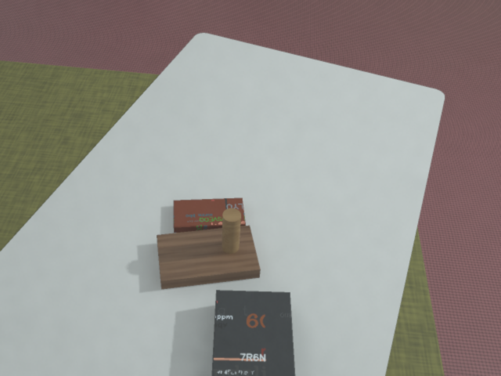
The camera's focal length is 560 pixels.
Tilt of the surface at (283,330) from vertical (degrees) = 90
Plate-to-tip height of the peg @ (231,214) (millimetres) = 42
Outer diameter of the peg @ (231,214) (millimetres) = 16
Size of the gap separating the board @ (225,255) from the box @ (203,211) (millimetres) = 4
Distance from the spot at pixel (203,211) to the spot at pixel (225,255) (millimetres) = 60
